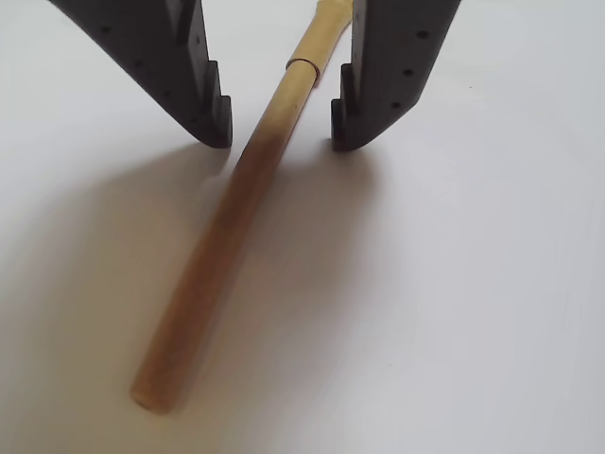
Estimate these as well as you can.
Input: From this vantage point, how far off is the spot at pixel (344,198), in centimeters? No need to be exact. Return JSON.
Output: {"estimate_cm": 9}
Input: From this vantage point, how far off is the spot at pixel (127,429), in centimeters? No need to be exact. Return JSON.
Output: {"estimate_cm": 7}
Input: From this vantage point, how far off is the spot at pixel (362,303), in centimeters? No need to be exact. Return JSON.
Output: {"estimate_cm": 8}
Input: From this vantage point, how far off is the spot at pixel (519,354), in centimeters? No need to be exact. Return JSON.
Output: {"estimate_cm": 8}
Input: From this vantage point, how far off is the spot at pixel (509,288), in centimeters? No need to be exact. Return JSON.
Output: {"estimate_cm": 8}
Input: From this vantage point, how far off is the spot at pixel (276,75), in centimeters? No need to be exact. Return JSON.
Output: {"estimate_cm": 11}
